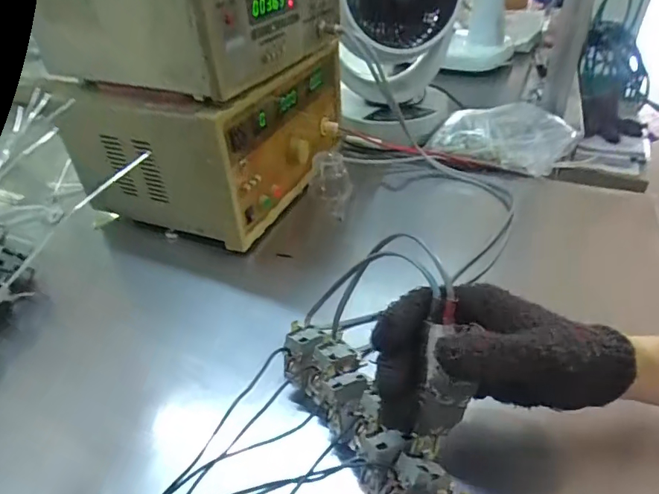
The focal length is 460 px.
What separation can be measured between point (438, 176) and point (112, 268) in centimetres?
46.4

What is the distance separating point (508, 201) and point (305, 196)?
0.272 metres

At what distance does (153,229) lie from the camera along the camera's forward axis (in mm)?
602

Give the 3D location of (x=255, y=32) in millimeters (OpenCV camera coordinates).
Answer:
(-75, -217, 467)

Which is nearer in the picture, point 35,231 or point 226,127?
point 226,127

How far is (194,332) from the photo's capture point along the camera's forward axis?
0.477 m

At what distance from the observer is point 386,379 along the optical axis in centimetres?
28.2

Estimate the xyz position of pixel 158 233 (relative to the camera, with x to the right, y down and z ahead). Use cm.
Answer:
(-22.4, -1.7, 60.3)

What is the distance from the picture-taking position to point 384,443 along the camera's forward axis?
1.005ft

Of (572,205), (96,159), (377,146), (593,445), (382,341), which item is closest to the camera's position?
(382,341)

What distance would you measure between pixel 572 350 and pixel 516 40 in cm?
115.0

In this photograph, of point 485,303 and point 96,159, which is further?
point 96,159

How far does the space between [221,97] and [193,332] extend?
24.0cm

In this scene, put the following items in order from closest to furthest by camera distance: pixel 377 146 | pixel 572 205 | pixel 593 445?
pixel 593 445 < pixel 572 205 < pixel 377 146

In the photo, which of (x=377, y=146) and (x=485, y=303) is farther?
(x=377, y=146)

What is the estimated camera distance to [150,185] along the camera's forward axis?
555 mm

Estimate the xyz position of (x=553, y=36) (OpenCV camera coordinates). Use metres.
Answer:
(0.466, -0.439, 0.960)

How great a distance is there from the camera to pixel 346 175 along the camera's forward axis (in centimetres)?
65.3

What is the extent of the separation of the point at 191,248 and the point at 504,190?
0.423 metres

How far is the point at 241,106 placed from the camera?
1.541 feet

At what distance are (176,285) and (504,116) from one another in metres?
0.561

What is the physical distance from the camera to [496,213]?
0.669 meters

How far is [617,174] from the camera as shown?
0.863 m
